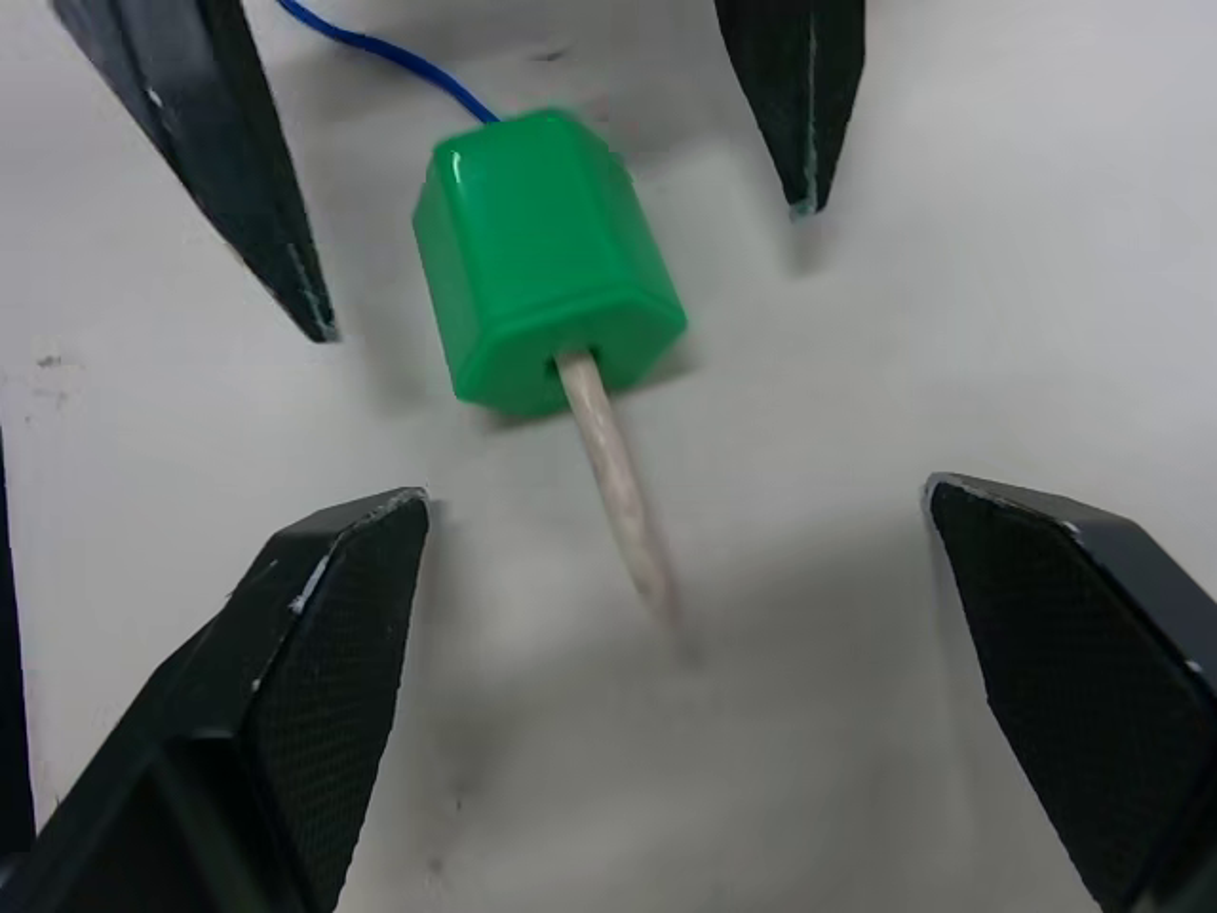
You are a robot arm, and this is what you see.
1. From this photo, how wide is the green block in millimeters?
32
2. Range to the green block in millimeters?
92
